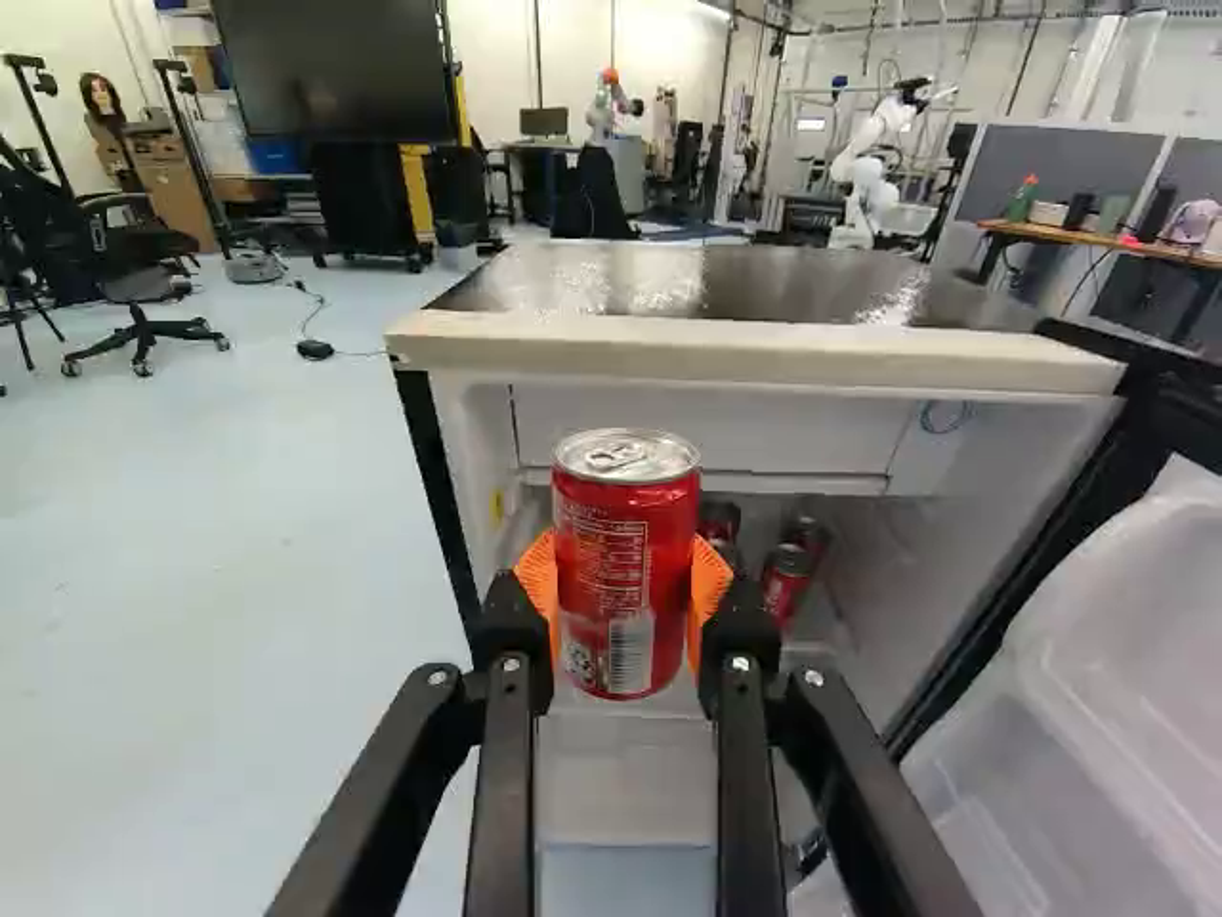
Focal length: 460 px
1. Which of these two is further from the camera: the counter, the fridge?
counter
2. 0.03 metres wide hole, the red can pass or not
No
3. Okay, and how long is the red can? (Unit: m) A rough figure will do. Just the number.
0.1
